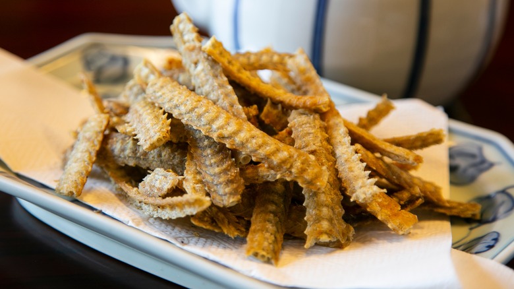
The longest measurement of the fried eel bone pile is around 117 mm.
Lengthwise, the fried eel bone @ <236, 133> comes in at around 55 mm.
A grasp on the fried eel bone @ <236, 133> requires a jaw opening of about 9 mm.
The range from the camera to the fried eel bone @ <236, 133> is 227 mm.
